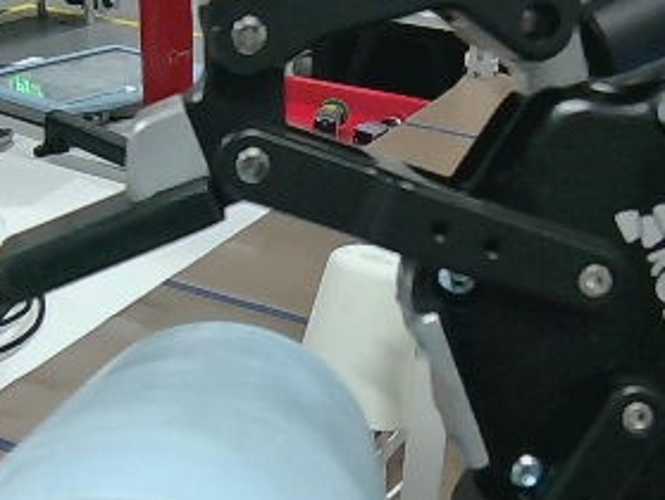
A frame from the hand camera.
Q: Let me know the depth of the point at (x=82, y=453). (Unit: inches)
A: 5.9 inches
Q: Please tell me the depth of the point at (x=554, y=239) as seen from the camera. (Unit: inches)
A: 6.8 inches
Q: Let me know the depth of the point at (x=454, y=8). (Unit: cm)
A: 16.9 centimetres
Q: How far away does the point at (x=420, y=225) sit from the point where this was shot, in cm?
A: 16.9 centimetres
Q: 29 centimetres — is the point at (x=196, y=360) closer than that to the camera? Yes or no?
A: Yes
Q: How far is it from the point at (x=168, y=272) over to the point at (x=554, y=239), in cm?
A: 91.3 centimetres
